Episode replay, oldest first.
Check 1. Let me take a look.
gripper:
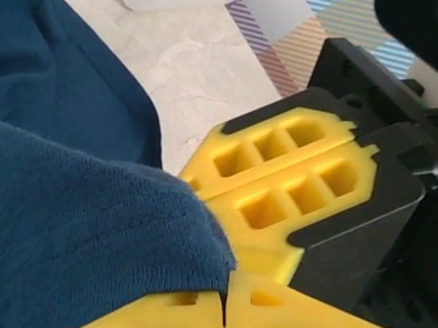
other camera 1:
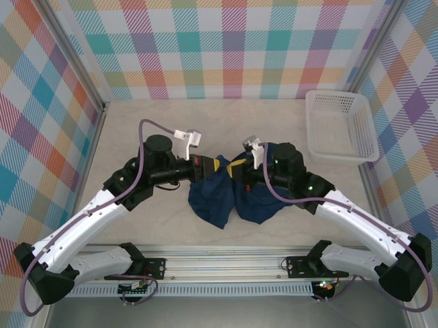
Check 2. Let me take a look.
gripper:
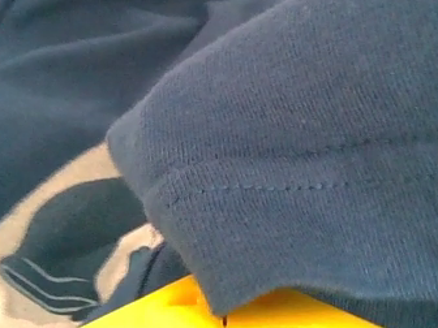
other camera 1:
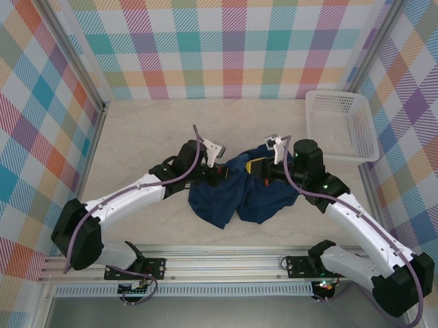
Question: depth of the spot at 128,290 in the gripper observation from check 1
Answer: The camera is 9.0 centimetres from the spot at 128,290 in the gripper observation from check 1.

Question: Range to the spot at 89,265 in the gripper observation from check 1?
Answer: Estimated at 9.7 centimetres.

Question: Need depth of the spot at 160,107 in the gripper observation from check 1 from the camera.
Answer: 55.2 centimetres, roughly.

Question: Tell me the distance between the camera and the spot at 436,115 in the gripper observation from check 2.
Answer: Maybe 7.3 centimetres.

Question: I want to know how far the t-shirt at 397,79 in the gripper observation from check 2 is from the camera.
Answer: Roughly 7.2 centimetres.

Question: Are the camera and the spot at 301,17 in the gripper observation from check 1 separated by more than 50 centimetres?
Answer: yes

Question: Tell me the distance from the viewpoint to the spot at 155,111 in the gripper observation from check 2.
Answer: Around 8.5 centimetres.

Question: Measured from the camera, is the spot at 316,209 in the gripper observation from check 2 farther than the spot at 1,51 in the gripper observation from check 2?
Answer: no

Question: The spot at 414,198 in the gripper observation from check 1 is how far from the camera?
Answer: 13.2 centimetres.

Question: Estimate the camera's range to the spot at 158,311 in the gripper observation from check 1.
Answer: The camera is 7.8 centimetres from the spot at 158,311 in the gripper observation from check 1.

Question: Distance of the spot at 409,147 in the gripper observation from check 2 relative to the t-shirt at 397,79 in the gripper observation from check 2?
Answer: My estimate is 1.0 centimetres.

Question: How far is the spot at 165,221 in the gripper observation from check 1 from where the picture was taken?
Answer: The depth is 9.3 centimetres.

